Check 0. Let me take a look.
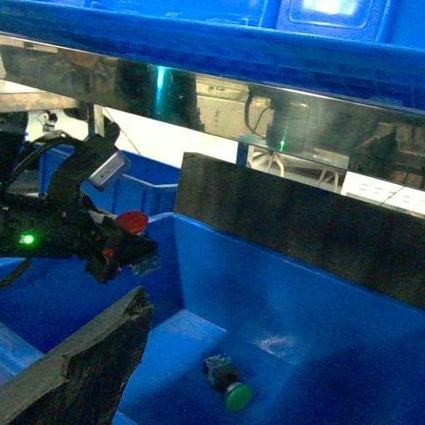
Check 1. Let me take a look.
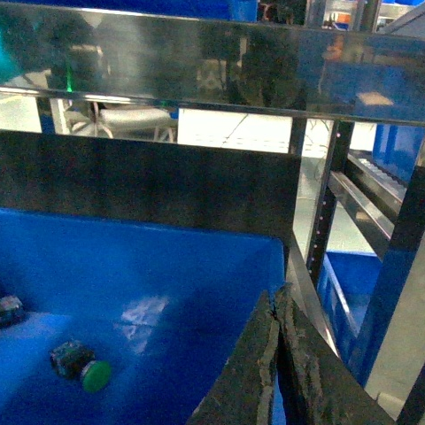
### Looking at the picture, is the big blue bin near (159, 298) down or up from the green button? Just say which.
up

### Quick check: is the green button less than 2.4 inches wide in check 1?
yes

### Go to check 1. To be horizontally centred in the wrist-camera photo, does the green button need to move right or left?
right

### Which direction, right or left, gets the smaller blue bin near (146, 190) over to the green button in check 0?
right

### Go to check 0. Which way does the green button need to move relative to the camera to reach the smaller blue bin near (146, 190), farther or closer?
farther

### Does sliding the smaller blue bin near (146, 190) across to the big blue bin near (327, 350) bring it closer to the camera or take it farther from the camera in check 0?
closer

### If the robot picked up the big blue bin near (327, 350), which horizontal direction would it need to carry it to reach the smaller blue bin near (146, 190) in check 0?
left

